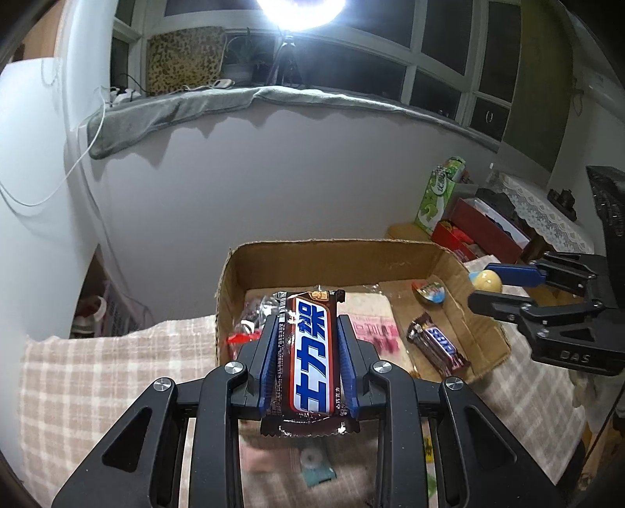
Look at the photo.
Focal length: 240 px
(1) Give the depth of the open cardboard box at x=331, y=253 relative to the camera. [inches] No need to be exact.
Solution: Somewhere near 10 in.
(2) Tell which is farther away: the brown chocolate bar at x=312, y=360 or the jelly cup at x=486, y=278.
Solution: The jelly cup is the more distant one.
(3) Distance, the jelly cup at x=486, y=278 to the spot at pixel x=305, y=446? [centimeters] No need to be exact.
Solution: Roughly 19 cm in a straight line.
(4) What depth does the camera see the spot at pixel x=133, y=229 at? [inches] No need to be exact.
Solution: Depth: 20 in.
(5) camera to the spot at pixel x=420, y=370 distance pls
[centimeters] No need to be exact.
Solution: Roughly 20 cm from the viewpoint.
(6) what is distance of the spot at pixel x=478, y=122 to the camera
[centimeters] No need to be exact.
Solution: 145 cm, roughly.
